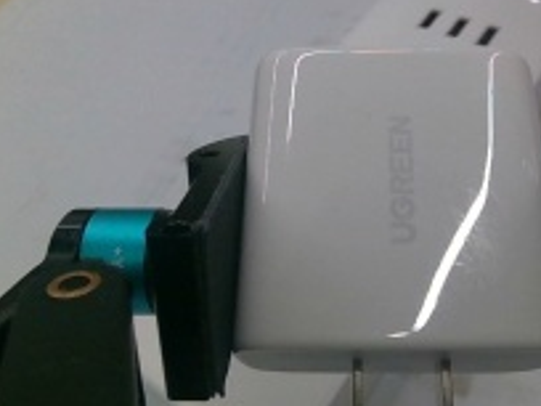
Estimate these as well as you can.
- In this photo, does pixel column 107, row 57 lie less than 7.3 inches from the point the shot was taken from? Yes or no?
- no
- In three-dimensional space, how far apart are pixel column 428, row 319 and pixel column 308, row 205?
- 1.0 inches
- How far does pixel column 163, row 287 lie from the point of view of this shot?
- 3.0 inches
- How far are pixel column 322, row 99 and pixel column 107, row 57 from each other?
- 10.9 inches
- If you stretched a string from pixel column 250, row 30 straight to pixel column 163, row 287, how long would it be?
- 10.6 inches
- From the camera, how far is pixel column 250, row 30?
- 12.7 inches
